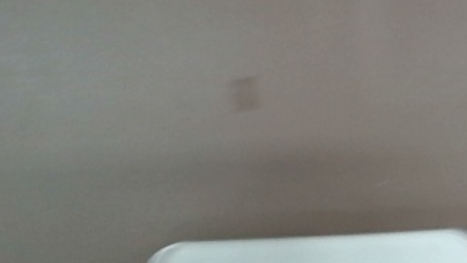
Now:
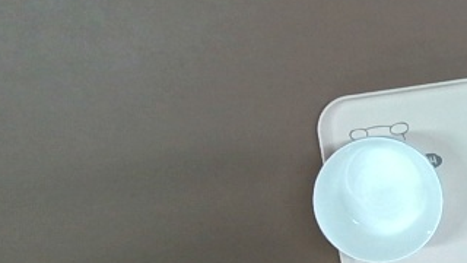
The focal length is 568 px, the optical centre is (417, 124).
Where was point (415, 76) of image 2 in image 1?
[260, 226]
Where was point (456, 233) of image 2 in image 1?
out of view
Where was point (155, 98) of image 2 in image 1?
out of view
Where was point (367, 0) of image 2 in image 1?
[215, 140]
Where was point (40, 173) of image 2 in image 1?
out of view
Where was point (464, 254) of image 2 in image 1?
out of view
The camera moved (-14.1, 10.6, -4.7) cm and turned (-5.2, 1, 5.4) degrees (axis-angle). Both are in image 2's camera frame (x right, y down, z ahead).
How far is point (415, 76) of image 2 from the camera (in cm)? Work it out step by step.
Same point in image 1: (260, 226)
Lens distortion: small
With the camera's turn undone = (260, 226) rotated by (5.2, -1, -5.4) degrees = (259, 189)
Disparity in x = 259 - 415 = -156 px
Pixels from centre = 259 - 417 = -158 px
Depth = (focal length · move right - pixels from centre · move ahead) / disparity = (568 · (-14.1) - (-158) · (-4.7)) / (-156) = (-8008.8 - 742.6) / (-156) = -8751.4 / (-156) = 56.1 cm
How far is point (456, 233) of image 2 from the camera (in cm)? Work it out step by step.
Same point in image 1: out of view, so can't triangulate
Depth ≈ 58.1 cm
